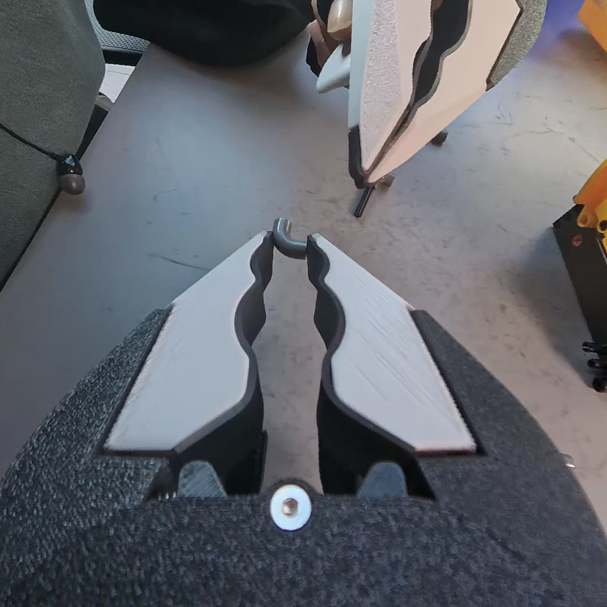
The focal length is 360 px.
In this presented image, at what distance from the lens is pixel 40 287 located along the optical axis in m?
0.178

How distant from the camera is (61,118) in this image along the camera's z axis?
18.9cm

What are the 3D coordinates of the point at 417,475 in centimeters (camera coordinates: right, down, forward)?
(1.9, 2.9, 6.5)

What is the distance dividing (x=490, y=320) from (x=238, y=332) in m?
0.160

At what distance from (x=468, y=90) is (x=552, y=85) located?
0.804 ft

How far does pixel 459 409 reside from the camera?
0.073 meters

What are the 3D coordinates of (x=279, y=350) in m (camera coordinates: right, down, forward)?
(-0.012, 0.022, 0.180)

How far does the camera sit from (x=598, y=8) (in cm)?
30.3

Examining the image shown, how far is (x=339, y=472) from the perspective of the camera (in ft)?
0.528

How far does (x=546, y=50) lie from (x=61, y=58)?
385 millimetres

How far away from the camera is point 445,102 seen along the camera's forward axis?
0.401 ft

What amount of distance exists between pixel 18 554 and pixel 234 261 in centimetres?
7.9

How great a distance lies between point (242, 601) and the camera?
1.82 inches

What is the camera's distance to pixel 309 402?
17.2 centimetres
